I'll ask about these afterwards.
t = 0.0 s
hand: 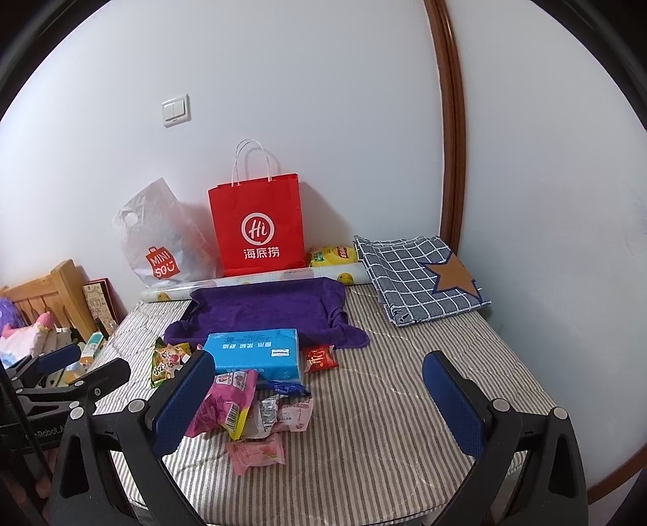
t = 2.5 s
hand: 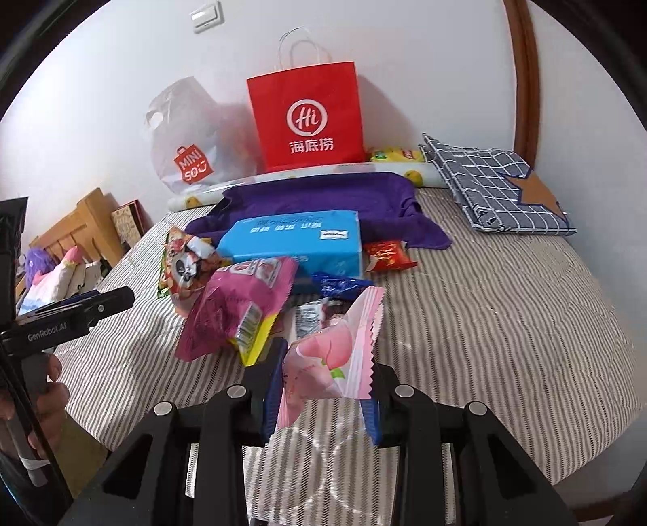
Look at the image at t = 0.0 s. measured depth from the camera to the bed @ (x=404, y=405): 0.307 metres
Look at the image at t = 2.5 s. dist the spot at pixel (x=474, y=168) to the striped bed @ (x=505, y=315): 0.367 metres
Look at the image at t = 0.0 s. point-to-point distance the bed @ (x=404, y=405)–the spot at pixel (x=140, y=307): 0.694 metres
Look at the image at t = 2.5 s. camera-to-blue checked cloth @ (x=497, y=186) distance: 0.366 metres
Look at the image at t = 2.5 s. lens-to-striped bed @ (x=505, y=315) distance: 0.199 metres
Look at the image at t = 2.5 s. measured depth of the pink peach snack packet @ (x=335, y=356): 0.096 metres
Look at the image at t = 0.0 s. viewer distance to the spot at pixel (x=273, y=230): 0.600 metres
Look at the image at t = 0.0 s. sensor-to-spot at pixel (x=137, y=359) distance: 0.398 metres
